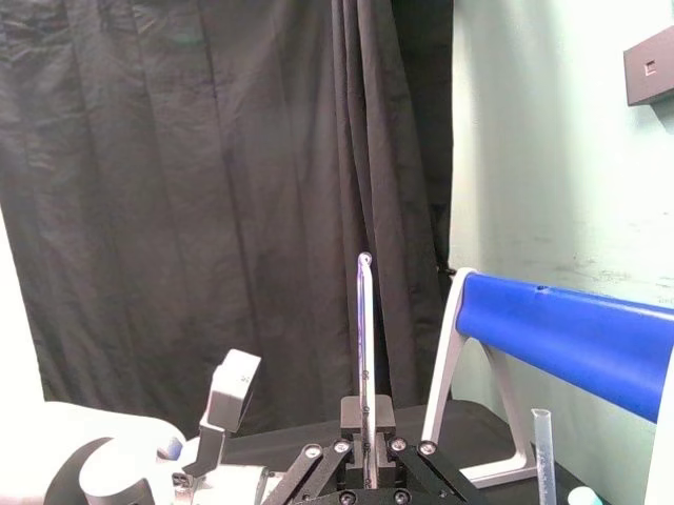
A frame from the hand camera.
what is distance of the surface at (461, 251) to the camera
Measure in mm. 1352 millimeters
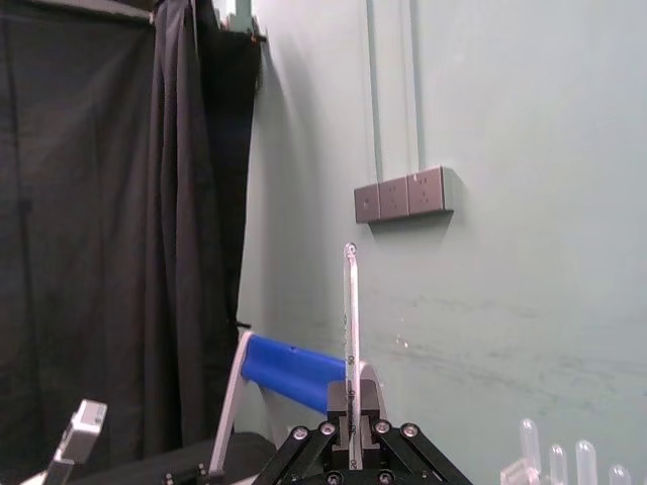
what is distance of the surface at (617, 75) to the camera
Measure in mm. 585 millimeters
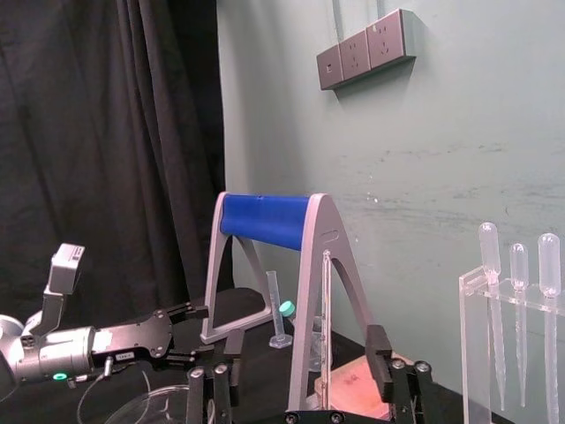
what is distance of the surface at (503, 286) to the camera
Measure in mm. 322 millimeters
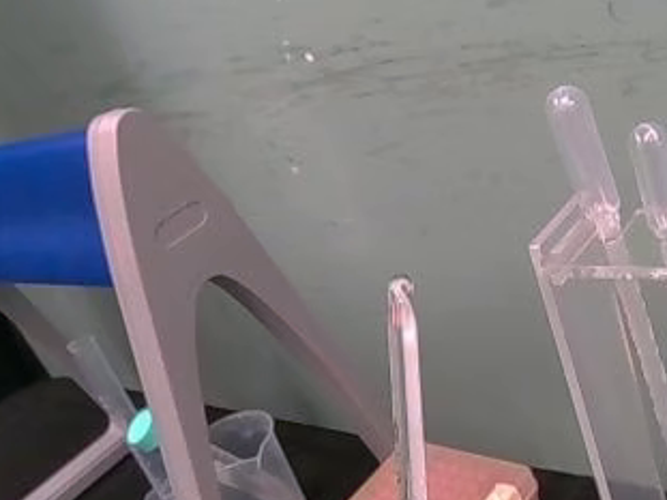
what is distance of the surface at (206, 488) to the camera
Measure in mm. 379 millimeters
